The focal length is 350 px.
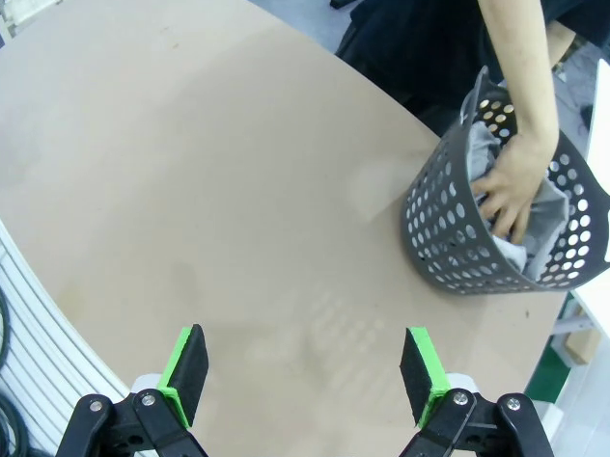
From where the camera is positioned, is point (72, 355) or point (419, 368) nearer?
point (419, 368)

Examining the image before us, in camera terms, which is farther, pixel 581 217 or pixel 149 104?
pixel 149 104

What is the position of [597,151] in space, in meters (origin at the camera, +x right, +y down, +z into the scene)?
(0.840, -0.228, 0.732)

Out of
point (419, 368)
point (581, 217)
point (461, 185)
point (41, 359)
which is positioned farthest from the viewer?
point (41, 359)

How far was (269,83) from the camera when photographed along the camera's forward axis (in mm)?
531

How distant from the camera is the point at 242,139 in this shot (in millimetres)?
490

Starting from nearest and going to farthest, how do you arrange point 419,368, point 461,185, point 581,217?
1. point 419,368
2. point 461,185
3. point 581,217

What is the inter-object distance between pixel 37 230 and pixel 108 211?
119 millimetres

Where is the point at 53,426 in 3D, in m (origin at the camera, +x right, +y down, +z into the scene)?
(-0.437, 0.339, 0.419)

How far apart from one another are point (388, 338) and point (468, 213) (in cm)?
21.6

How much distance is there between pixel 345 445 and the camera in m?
0.388

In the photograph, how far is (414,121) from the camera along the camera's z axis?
56.2 cm

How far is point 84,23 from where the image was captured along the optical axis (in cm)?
51.2

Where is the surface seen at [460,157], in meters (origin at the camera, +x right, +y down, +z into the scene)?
(0.147, -0.068, 0.304)

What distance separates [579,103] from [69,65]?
3156mm

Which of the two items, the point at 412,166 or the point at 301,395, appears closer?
the point at 301,395

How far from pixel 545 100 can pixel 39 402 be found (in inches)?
34.08

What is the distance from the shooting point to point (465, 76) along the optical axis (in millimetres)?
517

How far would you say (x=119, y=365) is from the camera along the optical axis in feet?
1.200

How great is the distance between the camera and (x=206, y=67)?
20.46 inches

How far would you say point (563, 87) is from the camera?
206.8 cm

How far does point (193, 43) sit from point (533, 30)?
1.708 feet

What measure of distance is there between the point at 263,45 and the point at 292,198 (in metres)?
0.297
